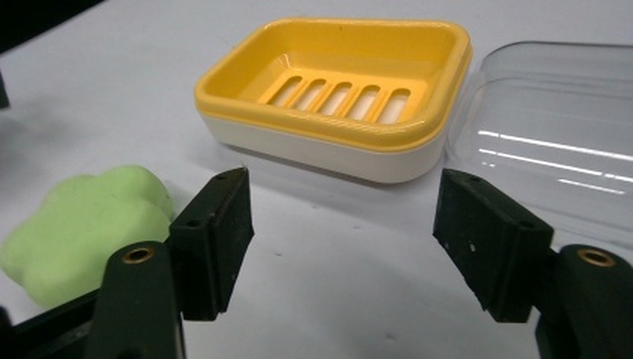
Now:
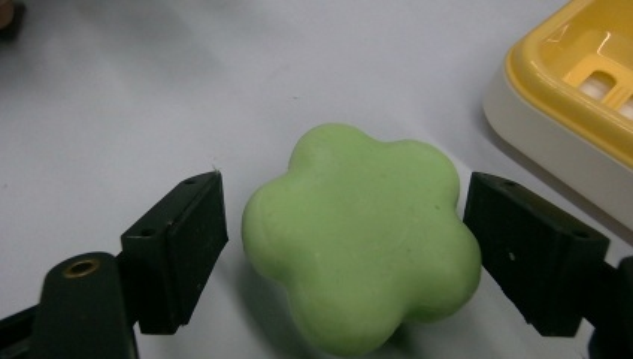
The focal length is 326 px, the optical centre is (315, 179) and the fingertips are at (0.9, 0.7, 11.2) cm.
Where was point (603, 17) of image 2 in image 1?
[275, 47]
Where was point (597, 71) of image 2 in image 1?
[291, 77]
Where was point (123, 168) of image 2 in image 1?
out of view
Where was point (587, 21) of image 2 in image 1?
[253, 57]
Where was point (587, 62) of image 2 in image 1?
[283, 75]
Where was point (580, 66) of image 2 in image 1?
[278, 80]
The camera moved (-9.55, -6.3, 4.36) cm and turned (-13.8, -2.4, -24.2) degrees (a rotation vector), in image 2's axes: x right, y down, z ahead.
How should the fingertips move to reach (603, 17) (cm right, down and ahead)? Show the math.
Match in image 1: (275, 47)
Lens distortion: small
With the camera's turn undone = (275, 47) rotated by (13.8, 2.4, 24.2) degrees = (368, -57)
Disparity in x = 368 - 603 = -235 px
Pixels from centre = 368 - 315 = 53 px
Depth = (focal length * move right - pixels from centre * move ahead) / disparity = (326 * (-9.55) - 53 * 4.36) / (-235) = (-3113.3 - 231.08) / (-235) = -3344.38 / (-235) = 14.2 cm
Right of the camera = (x - centre x) * depth / focal length = (603 - 315) * 14.2 / 326 = 12.5 cm
Down from the camera = (y - centre y) * depth / focal length = (17 - 179) * 14.2 / 326 = -7.1 cm
Offset = (right, down, depth) - fingertips = (12.5, -7.1, 14.2) - (0.9, 0.7, 11.2) = (11.6, -7.8, 3.0) cm
If I closed now, would that point be between the fingertips? no
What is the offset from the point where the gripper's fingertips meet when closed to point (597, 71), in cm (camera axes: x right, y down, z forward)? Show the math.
Match in image 1: (291, 77)
Lens distortion: small
With the camera's turn undone = (291, 77) rotated by (13.8, 2.4, 24.2) degrees = (369, -14)
Disparity in x = 369 - 597 = -228 px
Pixels from centre = 369 - 315 = 54 px
Depth = (focal length * move right - pixels from centre * move ahead) / disparity = (326 * (-9.55) - 54 * 4.36) / (-228) = (-3113.3 - 235.44) / (-228) = -3348.74 / (-228) = 14.7 cm
Right of the camera ≈ 12.9 cm
Down from the camera ≈ -4.9 cm
Offset = (right, down, depth) - fingertips = (12.9, -4.9, 14.7) - (0.9, 0.7, 11.2) = (12.0, -5.6, 3.5) cm
If I closed now, would that point be between the fingertips? no
